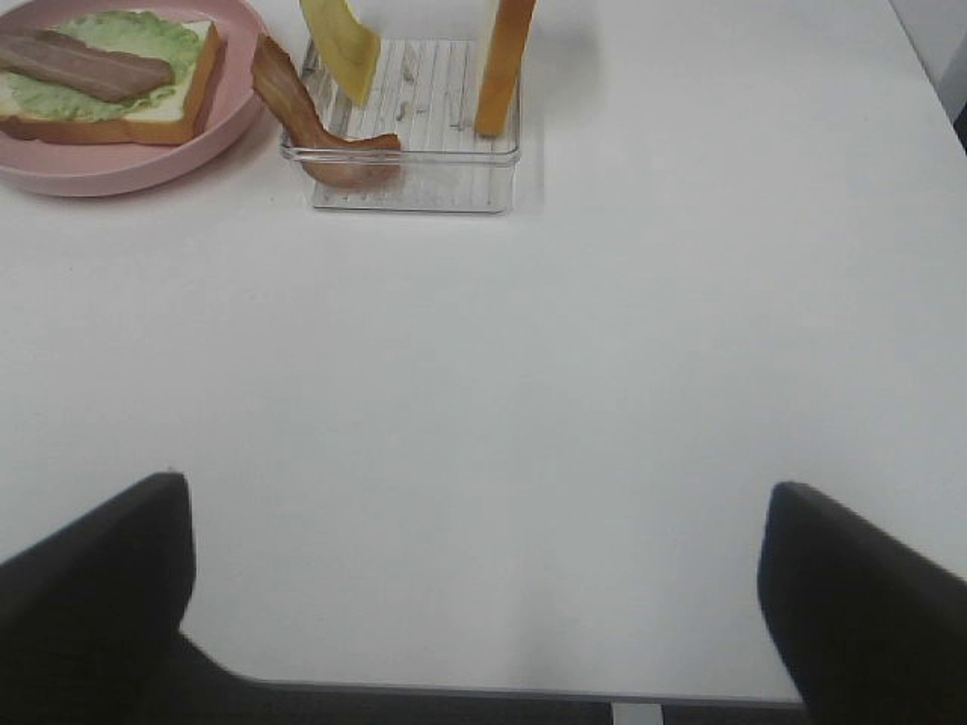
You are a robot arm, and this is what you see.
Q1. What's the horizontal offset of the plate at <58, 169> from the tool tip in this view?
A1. 25.1 cm to the left

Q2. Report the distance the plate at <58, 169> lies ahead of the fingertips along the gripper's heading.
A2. 37.3 cm

